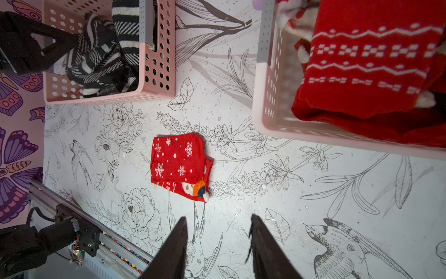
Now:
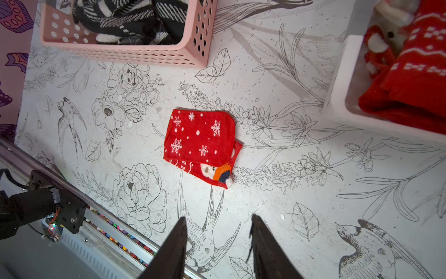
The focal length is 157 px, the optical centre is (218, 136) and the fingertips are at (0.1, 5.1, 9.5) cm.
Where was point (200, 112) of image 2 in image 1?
[174, 137]
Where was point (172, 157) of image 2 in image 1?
[157, 179]
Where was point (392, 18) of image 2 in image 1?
[300, 37]
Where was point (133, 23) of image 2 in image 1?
[106, 77]
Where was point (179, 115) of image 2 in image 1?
[158, 142]
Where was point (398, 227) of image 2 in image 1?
[361, 221]
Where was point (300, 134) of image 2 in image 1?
[259, 144]
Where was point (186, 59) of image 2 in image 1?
[152, 96]
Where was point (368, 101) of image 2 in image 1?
[298, 111]
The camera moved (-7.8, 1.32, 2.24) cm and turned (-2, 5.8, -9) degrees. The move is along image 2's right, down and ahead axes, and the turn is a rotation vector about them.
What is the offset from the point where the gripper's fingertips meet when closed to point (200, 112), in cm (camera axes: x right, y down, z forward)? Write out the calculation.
Match in image 1: (174, 137)
Lens distortion: small
Without the rotation = (174, 137) rotated by (2, -5.8, 9) degrees = (157, 123)
Parallax in x = 157 − 200 = -43 px
Pixels from centre = 157 − 218 = -61 px
Depth = (focal length × move right − pixels from centre × move ahead) ÷ parallax = (157 × (-7.8) − (-61) × 2.24) ÷ (-43) = (-1224.6 − (-136.64)) ÷ (-43) = -1087.96 ÷ (-43) = 25.3 cm
Right of the camera ≈ -3.0 cm
Down from the camera ≈ -3.6 cm
From the fingertips = (right, down, depth) − fingertips = (-3.0, -3.6, 25.3) − (0.1, 5.1, 9.5) = (-3.1, -8.7, 15.8) cm
Would the fingertips close on that exact spot? no
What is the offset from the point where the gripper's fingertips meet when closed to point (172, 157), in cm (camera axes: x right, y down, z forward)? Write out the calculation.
Match in image 1: (157, 179)
Lens distortion: small
Without the rotation = (157, 179) rotated by (2, -5.8, 9) degrees = (133, 163)
Parallax in x = 133 − 172 = -39 px
Pixels from centre = 133 − 218 = -85 px
Depth = (focal length × move right − pixels from centre × move ahead) ÷ parallax = (157 × (-7.8) − (-85) × 2.24) ÷ (-39) = (-1224.6 − (-190.4)) ÷ (-39) = -1034.2 ÷ (-39) = 26.5 cm
Right of the camera ≈ -7.8 cm
Down from the camera ≈ 3.2 cm
From the fingertips = (right, down, depth) − fingertips = (-7.8, 3.2, 26.5) − (0.1, 5.1, 9.5) = (-7.9, -1.9, 17.0) cm
Would the fingertips close on that exact spot? no
